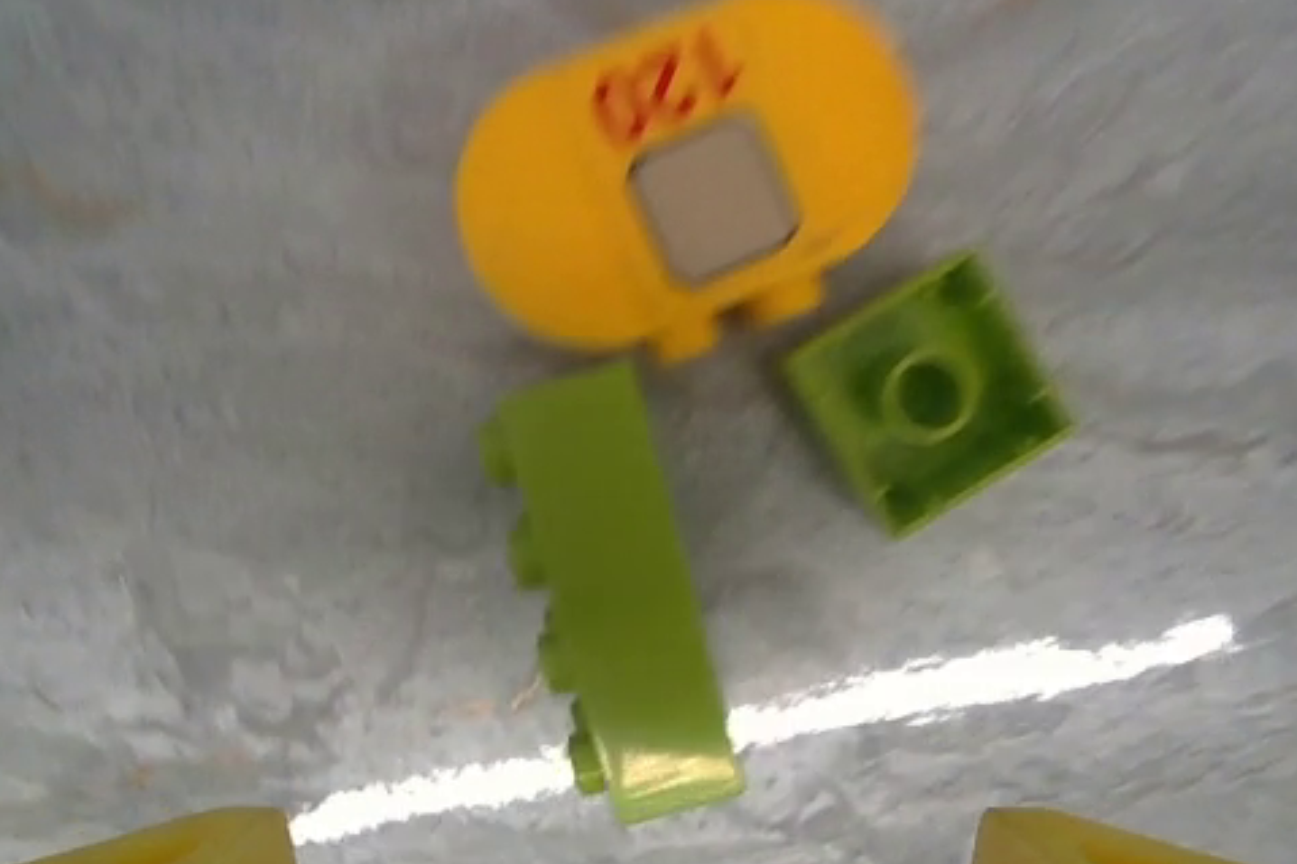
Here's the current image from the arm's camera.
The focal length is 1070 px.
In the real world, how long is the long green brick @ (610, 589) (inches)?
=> Around 2.5 inches, longest side.
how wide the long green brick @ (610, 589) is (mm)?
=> That'd be about 20 millimeters.
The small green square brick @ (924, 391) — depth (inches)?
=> 6.2 inches from the camera.
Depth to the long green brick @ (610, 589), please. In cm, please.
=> Its depth is about 14.7 centimeters.
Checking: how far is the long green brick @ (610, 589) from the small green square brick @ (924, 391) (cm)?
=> About 5.5 centimeters apart.
